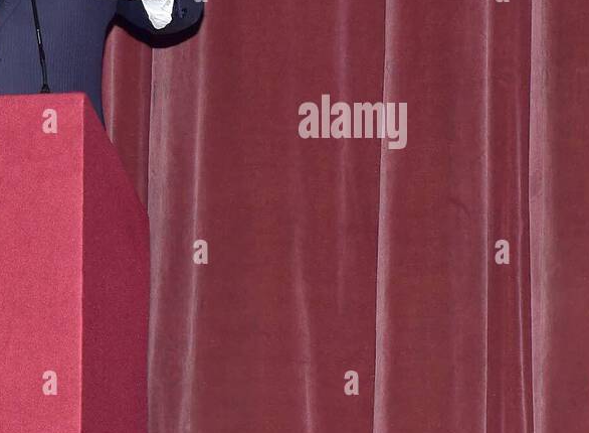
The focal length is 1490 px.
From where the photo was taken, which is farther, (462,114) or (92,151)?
(462,114)

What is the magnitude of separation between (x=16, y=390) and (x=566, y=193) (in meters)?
1.89

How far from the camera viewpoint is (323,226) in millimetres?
3583

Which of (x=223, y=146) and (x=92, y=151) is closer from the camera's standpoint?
(x=92, y=151)

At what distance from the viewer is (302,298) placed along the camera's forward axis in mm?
3567

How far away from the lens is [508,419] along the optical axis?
3543 millimetres

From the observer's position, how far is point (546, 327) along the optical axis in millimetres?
3548

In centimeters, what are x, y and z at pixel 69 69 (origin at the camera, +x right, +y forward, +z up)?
(-42, 283, 28)

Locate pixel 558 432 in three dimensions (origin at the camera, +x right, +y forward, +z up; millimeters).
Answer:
(629, 3547, -514)

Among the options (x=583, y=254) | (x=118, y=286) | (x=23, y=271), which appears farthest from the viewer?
(x=583, y=254)

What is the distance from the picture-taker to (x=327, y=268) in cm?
357

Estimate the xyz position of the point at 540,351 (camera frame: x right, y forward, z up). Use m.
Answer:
(0.59, 3.55, -0.32)

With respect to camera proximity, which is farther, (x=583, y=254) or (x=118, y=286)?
(x=583, y=254)

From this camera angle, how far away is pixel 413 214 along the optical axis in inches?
140

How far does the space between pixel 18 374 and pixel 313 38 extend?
1765 mm

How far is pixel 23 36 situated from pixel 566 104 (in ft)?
4.77

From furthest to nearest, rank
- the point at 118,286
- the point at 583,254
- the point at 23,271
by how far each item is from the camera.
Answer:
the point at 583,254 → the point at 118,286 → the point at 23,271

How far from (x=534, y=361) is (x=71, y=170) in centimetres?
183

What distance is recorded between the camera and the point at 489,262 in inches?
140

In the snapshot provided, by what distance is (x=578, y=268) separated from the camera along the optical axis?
3.54 meters

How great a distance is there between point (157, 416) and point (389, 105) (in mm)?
931

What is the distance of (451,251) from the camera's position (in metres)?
3.54

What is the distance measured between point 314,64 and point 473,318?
72 cm
